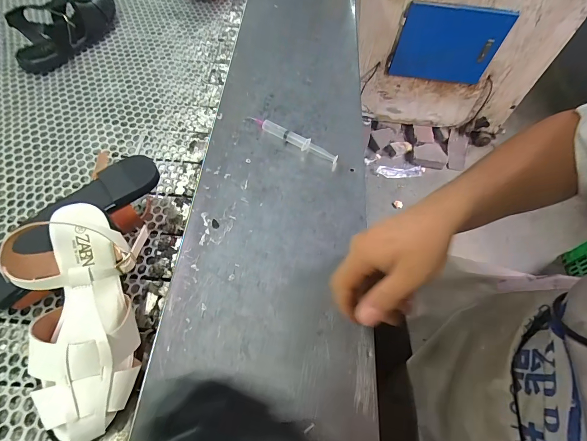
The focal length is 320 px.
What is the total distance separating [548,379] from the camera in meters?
0.294

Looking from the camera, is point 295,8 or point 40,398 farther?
point 295,8

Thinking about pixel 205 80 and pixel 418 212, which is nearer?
pixel 418 212

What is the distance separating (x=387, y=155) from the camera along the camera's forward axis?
4.997ft

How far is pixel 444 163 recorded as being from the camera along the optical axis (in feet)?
5.002

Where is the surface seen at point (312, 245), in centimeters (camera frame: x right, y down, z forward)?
(2.5, 3.3, 42.7)

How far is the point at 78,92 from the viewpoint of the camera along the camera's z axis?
0.598 m

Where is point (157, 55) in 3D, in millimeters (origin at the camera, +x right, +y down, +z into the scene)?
(-282, -340, 666)

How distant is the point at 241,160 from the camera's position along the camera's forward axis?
0.492 meters

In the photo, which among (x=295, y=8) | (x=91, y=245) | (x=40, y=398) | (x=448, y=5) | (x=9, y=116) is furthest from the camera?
(x=448, y=5)

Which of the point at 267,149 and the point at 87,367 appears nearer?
the point at 87,367

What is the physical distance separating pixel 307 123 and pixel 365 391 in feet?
1.329

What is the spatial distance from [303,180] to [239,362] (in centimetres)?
26.5

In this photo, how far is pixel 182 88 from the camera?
0.618 metres

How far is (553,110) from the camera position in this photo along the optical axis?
1.612 meters

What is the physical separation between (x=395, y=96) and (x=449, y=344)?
1.321 meters

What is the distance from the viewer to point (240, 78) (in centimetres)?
58.7

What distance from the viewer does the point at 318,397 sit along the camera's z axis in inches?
13.34

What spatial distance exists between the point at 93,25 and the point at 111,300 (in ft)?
2.048

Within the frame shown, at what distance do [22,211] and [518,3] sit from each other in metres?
1.641

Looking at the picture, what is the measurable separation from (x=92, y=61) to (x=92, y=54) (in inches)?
1.00

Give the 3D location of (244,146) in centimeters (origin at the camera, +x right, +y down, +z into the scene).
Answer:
(-7.6, -11.5, 50.5)

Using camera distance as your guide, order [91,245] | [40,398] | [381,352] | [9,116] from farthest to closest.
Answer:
1. [9,116]
2. [381,352]
3. [91,245]
4. [40,398]
